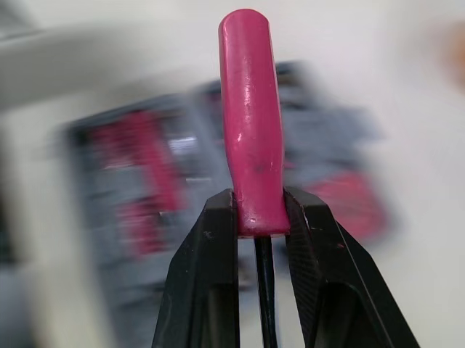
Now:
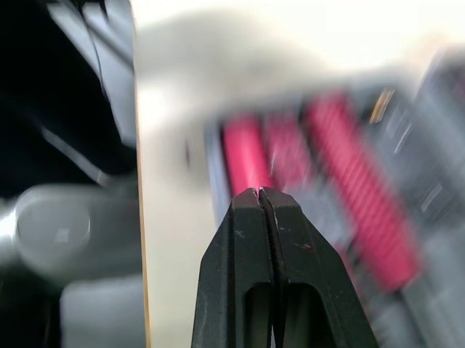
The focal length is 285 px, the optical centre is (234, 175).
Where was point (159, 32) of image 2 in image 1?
[8, 49]
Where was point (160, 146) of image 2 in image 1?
[25, 148]
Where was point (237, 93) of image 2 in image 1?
[83, 106]
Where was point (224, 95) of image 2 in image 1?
[73, 107]
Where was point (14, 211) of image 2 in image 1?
out of view
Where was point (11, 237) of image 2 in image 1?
out of view
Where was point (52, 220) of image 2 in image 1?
out of view
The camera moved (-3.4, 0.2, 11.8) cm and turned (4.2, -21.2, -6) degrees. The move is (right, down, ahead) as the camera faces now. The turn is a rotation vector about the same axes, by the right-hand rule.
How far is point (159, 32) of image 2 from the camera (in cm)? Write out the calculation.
Same point in image 1: (8, 49)
Lens distortion: small
With the camera's turn undone = (8, 49) rotated by (-4.2, 21.2, 6) degrees = (159, 79)
Disparity in y = 79 − 32 = 47 px
Pixels from centre = 79 − 175 = -96 px
Depth = (focal length × move down − pixels from centre × move ahead) ÷ disparity = (285 × 0.2 − (-96) × 11.8) ÷ 47 = (57 − (-1132.8)) ÷ 47 = 1189.8 ÷ 47 = 25.3 cm
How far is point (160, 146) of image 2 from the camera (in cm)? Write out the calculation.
Same point in image 1: (25, 148)
Lens distortion: small
With the camera's turn undone = (25, 148) rotated by (-4.2, 21.2, 6) degrees = (160, 159)
Disparity in y = 159 − 146 = 13 px
Pixels from centre = 159 − 175 = -16 px
Depth = (focal length × move down − pixels from centre × move ahead) ÷ disparity = (285 × 0.2 − (-16) × 11.8) ÷ 13 = (57 − (-188.8)) ÷ 13 = 245.8 ÷ 13 = 18.9 cm
